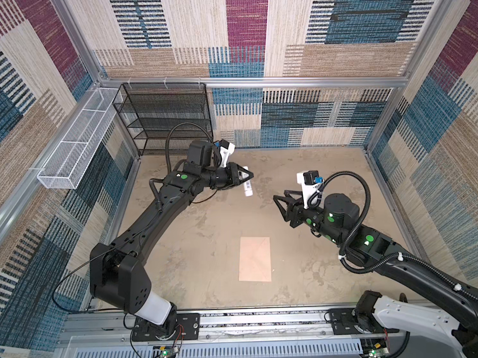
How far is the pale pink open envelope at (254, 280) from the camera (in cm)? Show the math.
Endpoints: (238, 280), (271, 281)
Actual size ≈ 11.5 cm
Size in pixels = √((271 − 238)² + (281 − 280)²) = 33 px
Focal length ≈ 240 px
Depth = focal length × actual size / size in pixels = 240 × 11.5 / 33 = 83.6 cm
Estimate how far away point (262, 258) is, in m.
0.880
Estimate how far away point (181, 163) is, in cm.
63.6
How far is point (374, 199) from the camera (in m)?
1.037
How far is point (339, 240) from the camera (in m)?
0.561
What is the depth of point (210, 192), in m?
1.067
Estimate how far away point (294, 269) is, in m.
0.854
